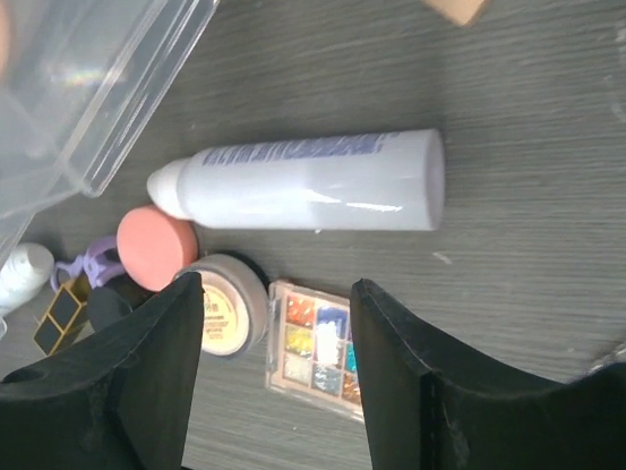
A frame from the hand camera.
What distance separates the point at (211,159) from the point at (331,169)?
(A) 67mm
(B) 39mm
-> A
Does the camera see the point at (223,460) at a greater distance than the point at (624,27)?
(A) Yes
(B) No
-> A
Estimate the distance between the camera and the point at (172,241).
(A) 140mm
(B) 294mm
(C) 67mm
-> B
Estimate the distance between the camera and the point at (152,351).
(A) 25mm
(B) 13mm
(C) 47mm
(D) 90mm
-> D
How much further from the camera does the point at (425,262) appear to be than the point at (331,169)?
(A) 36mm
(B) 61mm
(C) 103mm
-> A
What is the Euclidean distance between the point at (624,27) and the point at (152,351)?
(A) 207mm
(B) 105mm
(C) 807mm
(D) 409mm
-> A
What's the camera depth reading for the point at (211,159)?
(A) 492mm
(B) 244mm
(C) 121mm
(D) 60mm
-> B
